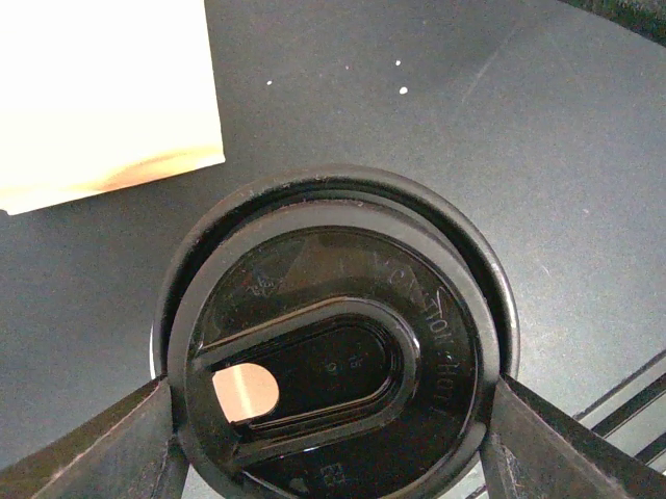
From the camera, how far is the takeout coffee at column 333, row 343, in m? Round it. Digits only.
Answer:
0.09
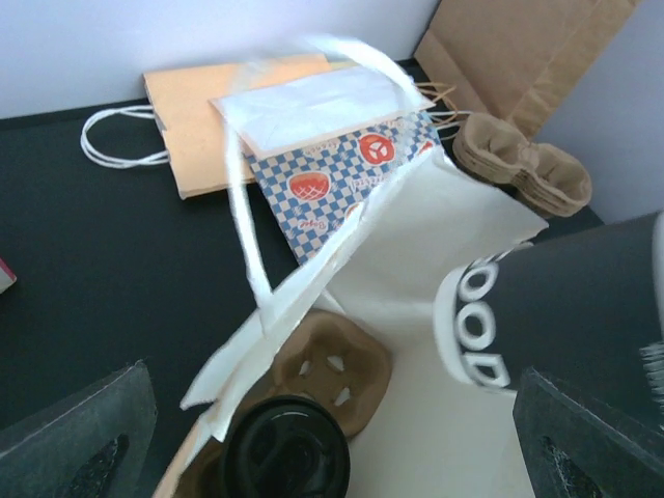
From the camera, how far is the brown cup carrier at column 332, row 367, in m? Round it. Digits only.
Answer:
0.42
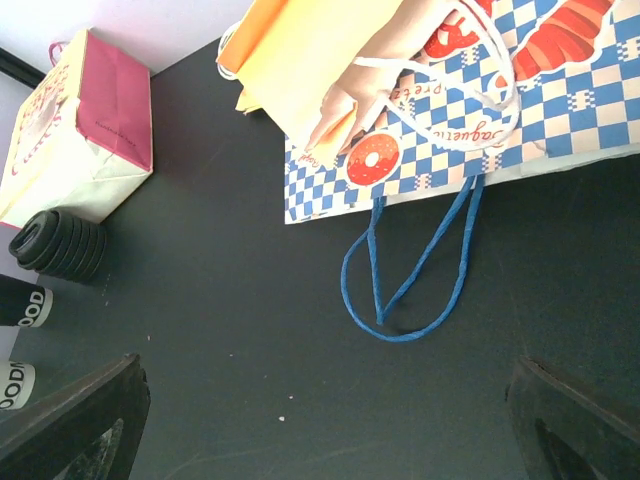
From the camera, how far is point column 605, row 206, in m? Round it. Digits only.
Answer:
0.22
